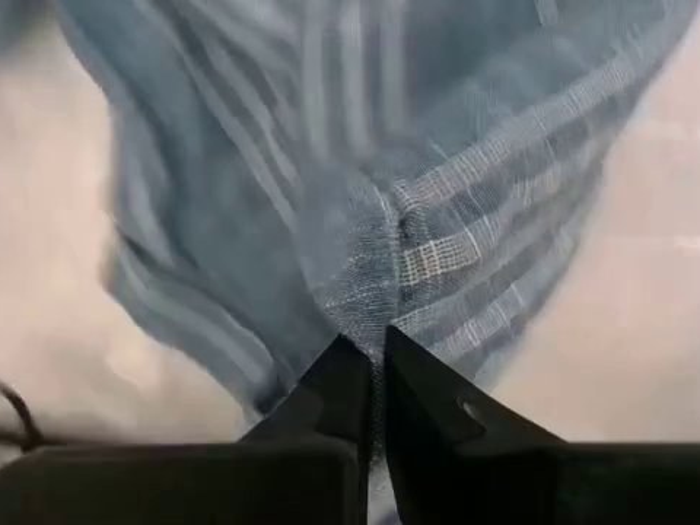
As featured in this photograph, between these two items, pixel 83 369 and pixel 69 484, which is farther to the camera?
pixel 83 369

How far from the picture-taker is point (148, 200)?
24.2 centimetres

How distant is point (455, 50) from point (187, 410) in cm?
23.3

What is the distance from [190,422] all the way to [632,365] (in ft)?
0.79

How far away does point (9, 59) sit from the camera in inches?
9.34

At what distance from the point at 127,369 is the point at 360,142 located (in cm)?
17.8

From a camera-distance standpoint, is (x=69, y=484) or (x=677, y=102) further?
(x=677, y=102)

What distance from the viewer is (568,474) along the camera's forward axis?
0.117ft

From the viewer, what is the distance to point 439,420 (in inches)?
2.52

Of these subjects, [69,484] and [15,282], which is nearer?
[69,484]

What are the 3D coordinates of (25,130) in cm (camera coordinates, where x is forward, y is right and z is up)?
(24.2, -17.3, 7.0)

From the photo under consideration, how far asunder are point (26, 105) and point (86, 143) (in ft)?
0.12

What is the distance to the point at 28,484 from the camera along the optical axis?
34 mm

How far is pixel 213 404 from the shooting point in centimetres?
25.8

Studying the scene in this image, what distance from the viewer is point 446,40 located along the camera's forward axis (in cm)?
22.4

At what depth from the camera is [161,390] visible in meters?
0.26

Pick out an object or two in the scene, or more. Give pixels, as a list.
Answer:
- striped shirt [382, 174]

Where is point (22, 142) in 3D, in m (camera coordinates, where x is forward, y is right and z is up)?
(0.242, -0.175, 0.064)
